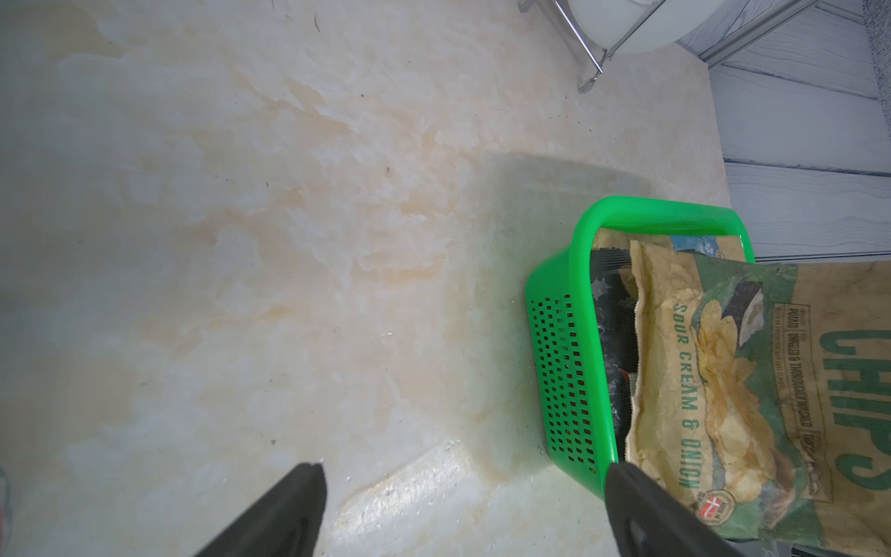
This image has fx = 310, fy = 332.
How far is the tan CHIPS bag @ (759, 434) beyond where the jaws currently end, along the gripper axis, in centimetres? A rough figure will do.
9

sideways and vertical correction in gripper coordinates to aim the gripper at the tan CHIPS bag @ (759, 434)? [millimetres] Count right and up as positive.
216, -95

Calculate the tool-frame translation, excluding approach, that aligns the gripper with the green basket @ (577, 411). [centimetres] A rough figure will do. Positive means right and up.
10, -10

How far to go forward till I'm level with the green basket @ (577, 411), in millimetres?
119

